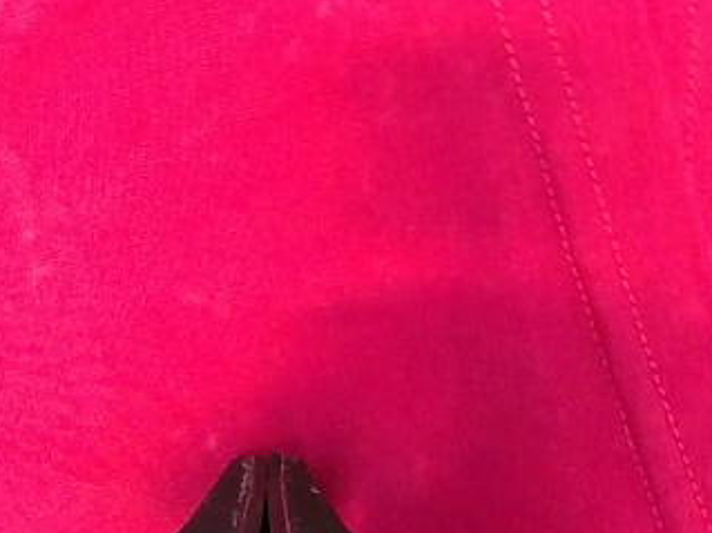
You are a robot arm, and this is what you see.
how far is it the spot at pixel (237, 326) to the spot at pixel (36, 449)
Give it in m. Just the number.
0.037
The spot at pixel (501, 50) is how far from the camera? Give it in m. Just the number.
0.132
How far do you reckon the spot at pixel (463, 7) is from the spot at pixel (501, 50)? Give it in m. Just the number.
0.008
